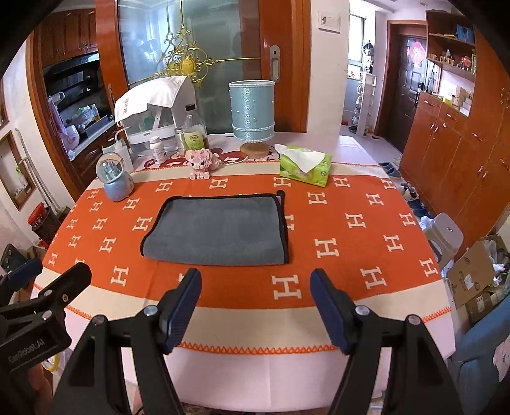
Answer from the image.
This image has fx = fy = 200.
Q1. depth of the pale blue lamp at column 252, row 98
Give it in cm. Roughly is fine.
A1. It's 46cm away.

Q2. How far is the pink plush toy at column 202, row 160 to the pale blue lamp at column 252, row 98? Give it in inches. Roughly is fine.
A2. Roughly 9in.

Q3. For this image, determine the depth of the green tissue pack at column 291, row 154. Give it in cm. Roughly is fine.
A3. 48cm.

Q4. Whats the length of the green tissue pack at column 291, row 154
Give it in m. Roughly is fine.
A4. Best guess, 0.13m.

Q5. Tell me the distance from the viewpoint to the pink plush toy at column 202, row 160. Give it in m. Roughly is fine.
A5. It's about 0.52m away.

